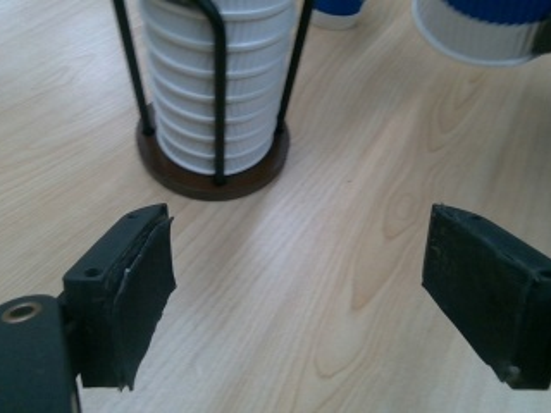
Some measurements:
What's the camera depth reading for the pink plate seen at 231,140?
no pink plate in view

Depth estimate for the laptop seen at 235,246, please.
no laptop visible

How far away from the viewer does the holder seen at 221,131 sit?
about 196 mm

